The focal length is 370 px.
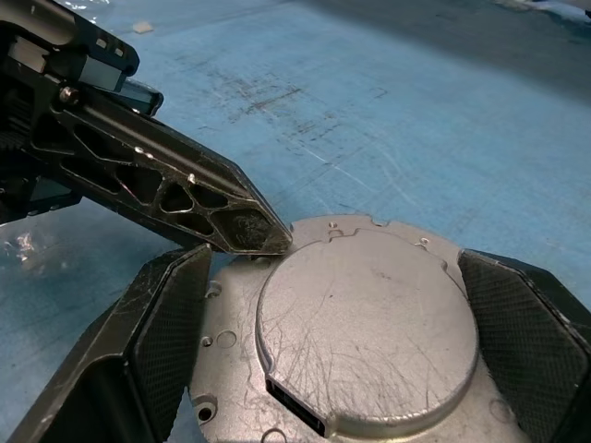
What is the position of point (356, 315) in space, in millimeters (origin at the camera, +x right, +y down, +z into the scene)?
(15, 22, 85)

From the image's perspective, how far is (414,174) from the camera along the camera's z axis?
21.3 cm

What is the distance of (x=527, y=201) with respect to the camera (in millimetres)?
200

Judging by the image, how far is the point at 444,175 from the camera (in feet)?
0.699

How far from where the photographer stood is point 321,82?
29.3 centimetres

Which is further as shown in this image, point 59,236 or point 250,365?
point 59,236

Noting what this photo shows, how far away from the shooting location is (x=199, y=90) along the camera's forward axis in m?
0.277

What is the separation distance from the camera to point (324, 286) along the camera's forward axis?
0.090 meters

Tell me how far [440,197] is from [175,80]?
0.717ft

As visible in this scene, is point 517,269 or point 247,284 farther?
point 247,284

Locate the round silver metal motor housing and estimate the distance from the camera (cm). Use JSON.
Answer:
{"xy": [368, 323], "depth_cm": 8.4}

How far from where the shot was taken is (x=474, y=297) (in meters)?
0.090

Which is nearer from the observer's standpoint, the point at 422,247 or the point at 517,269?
the point at 517,269

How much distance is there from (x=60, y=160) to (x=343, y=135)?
17.6 cm

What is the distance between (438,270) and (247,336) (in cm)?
5.1

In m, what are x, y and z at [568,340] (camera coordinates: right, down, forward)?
(0.047, 0.020, 0.062)

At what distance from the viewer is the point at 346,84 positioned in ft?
0.955

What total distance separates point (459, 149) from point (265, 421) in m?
0.215
